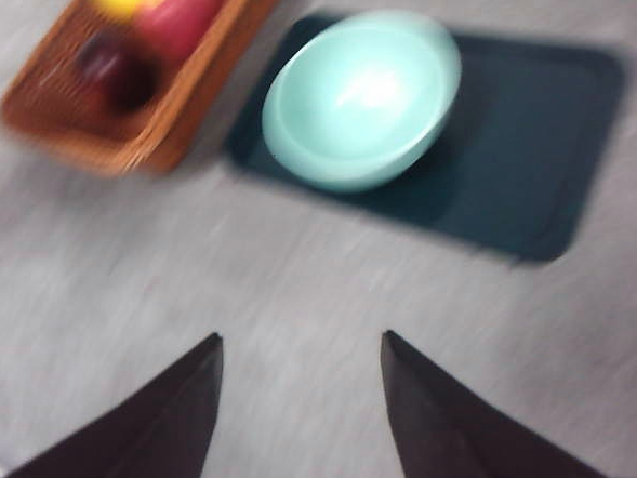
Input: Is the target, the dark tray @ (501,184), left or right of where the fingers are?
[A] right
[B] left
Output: A
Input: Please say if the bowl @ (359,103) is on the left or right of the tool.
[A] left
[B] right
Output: B
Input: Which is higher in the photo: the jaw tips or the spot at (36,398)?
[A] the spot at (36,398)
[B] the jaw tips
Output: B
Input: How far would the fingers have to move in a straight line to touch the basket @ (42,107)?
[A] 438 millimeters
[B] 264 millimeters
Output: A
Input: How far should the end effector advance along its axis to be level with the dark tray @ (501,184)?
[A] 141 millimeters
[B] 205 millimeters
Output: B
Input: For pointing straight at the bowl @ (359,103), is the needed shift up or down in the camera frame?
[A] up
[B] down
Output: A
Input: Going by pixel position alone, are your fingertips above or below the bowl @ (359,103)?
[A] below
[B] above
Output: A
